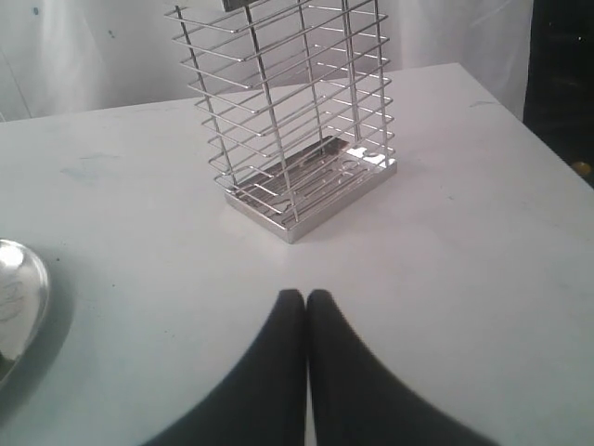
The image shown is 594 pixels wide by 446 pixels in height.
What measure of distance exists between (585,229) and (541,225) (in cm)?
3.1

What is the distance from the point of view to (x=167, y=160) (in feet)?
1.816

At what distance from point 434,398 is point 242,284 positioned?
6.44 inches

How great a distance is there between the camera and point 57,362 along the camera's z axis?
1.049 feet

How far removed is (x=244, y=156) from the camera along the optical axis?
1.761 feet

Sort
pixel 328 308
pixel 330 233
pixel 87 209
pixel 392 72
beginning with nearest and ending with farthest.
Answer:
pixel 328 308 → pixel 330 233 → pixel 87 209 → pixel 392 72

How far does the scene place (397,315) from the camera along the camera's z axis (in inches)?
12.61

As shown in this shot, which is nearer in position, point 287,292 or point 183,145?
point 287,292

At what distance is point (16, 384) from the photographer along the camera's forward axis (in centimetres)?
31.2

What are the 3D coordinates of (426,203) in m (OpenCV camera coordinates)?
(0.119, -0.001, 0.419)

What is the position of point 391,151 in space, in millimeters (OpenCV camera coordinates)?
(104, -57, 500)

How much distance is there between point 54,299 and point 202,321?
5.31 inches

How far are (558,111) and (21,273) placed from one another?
68.18 inches

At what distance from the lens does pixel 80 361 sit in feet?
1.057

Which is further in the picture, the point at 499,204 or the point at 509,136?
the point at 509,136

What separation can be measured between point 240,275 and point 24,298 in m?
0.178

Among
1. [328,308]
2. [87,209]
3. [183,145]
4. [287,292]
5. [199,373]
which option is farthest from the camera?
[183,145]

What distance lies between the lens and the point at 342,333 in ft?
0.304

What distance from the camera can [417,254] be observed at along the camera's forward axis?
14.46 inches

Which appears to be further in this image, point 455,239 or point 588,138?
point 588,138

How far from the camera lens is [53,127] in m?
0.681

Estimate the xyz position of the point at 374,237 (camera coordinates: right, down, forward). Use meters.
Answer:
(0.067, 0.029, 0.391)

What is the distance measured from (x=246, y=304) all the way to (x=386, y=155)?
0.217 metres
